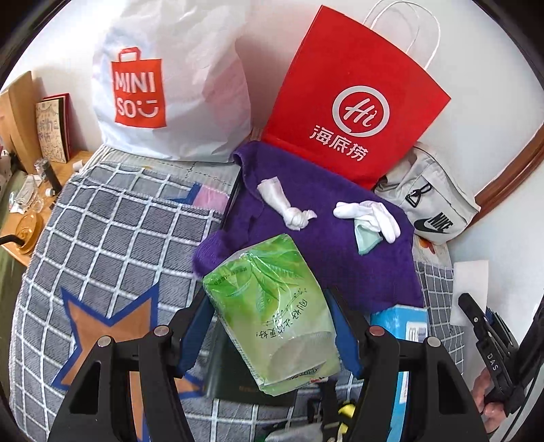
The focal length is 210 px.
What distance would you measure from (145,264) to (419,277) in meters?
0.480

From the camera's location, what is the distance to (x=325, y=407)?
6.82 inches

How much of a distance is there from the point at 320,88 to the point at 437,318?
498mm

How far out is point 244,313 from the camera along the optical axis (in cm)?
9.9

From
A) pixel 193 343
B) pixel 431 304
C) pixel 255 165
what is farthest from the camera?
pixel 431 304

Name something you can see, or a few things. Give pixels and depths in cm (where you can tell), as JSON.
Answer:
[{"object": "checked blanket", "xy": [112, 238], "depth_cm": 19.9}, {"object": "red paper bag", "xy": [350, 105], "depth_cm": 23.0}, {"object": "pale green cloth", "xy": [365, 238], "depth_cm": 31.4}, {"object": "purple towel", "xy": [326, 251], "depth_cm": 29.0}, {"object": "white Miniso bag", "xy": [163, 85], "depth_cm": 14.7}, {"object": "wooden bedside table", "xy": [19, 221]}]

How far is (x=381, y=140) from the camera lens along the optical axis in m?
0.265

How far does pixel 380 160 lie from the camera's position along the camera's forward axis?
0.981 ft

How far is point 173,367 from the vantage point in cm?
6.0

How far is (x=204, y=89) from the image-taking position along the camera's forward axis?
16.1 centimetres

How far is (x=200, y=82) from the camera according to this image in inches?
5.99

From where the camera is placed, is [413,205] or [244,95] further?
[413,205]

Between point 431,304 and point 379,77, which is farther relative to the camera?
point 431,304

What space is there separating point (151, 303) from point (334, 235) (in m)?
0.264

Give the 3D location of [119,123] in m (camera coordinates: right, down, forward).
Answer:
(-0.193, -0.146, 0.190)

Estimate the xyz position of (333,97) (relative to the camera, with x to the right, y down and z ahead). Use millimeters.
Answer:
(86, -186, 225)

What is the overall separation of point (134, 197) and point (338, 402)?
0.377m

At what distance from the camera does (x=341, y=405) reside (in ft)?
0.625
